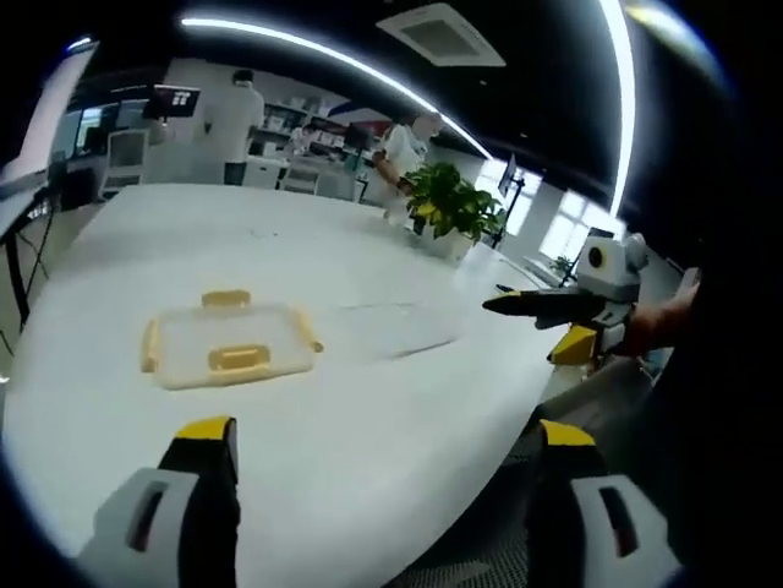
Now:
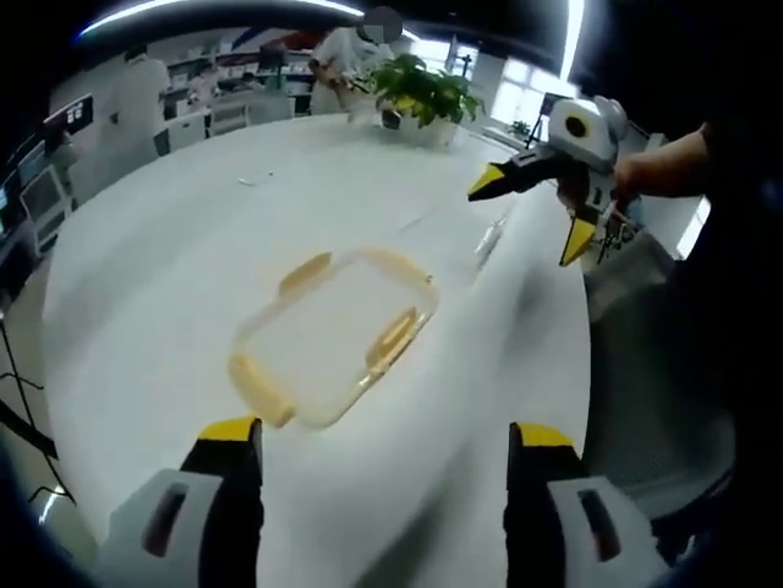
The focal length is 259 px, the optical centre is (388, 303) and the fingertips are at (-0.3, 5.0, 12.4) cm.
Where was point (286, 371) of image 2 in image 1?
[171, 347]
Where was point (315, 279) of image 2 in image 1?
[235, 309]
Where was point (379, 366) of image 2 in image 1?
[220, 374]
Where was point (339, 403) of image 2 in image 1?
[184, 381]
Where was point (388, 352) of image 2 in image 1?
[231, 367]
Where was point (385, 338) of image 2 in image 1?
[226, 353]
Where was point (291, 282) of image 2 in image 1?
[213, 300]
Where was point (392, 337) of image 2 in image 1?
[233, 355]
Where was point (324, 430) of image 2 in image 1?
[166, 391]
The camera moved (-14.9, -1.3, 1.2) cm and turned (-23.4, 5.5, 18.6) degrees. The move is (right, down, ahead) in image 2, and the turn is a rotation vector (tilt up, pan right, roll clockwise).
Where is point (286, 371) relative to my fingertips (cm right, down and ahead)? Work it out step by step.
Match in image 1: (171, 347)
Lens distortion: too large to triangulate
Depth ≈ 17.9 cm
Right of the camera ≈ -7.6 cm
Down from the camera ≈ 5.1 cm
Offset = (right, down, depth) − fingertips = (-7.6, 5.1, 17.9) − (-0.3, 5.0, 12.4) = (-7.3, 0.1, 5.5) cm
Between the fingers? no
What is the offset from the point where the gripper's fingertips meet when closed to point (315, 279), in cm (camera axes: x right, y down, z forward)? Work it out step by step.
Match in image 1: (235, 309)
Lens distortion: too large to triangulate
Depth ≈ 23.9 cm
Right of the camera ≈ -7.0 cm
Down from the camera ≈ -2.2 cm
Offset = (right, down, depth) − fingertips = (-7.0, -2.2, 23.9) − (-0.3, 5.0, 12.4) = (-6.7, -7.2, 11.5) cm
Between the fingers? no
